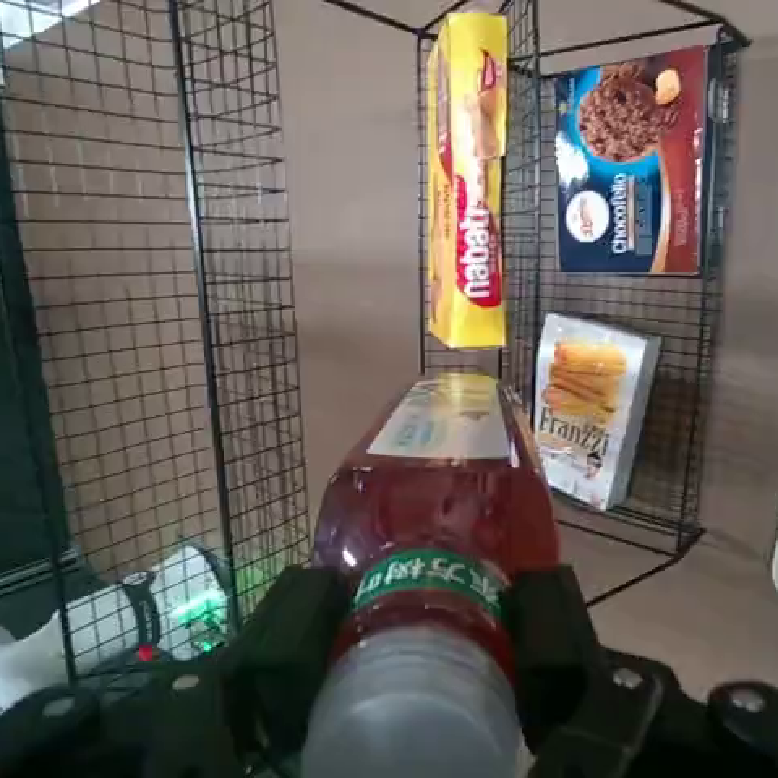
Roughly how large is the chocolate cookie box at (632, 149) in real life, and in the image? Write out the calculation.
True size ≈ 15.4 cm
Endpoints: (632, 60), (632, 273)
Size in the image = 273 - 60 = 213 px
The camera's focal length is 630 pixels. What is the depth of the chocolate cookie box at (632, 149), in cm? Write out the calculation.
Depth = focal length · true size / size in the image = 630 · 15.4 / 213 = 45.5 cm
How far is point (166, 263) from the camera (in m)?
1.047
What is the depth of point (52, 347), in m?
1.458
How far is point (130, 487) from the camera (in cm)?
130.1
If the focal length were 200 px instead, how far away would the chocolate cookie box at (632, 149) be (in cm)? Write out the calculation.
Depth = focal length · true size / size in the image = 200 · 15.4 / 213 = 14.5 cm
